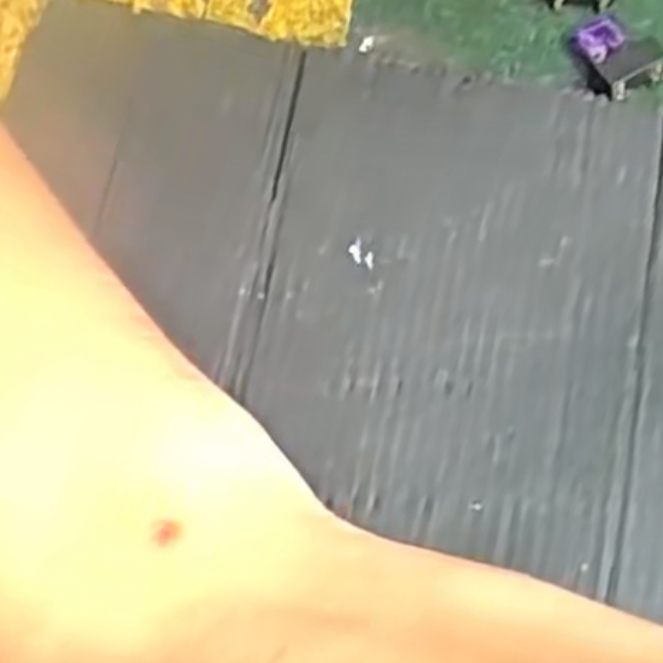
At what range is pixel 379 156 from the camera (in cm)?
24.5

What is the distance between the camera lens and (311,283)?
233 mm

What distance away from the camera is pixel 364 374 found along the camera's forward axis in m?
0.229

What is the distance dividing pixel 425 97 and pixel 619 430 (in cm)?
8.7

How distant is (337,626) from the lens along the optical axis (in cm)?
13.4

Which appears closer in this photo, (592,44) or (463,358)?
(463,358)

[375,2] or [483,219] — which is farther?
[375,2]

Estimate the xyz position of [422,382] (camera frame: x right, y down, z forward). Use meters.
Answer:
(0.019, 0.011, 0.229)

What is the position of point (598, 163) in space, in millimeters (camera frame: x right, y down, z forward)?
(59, -37, 247)

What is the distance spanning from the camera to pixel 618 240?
241 mm

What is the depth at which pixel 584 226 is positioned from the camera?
0.241 meters

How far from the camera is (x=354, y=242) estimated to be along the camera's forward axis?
0.237 meters

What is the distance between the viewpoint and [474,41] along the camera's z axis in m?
0.262

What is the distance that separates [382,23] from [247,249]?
0.069m

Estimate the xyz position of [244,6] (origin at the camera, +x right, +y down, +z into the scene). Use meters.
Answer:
(-0.021, -0.078, 0.262)

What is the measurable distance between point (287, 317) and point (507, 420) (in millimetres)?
51

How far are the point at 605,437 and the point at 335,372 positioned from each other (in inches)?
2.26

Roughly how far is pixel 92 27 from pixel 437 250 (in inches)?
3.77

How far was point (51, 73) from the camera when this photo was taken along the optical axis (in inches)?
9.57
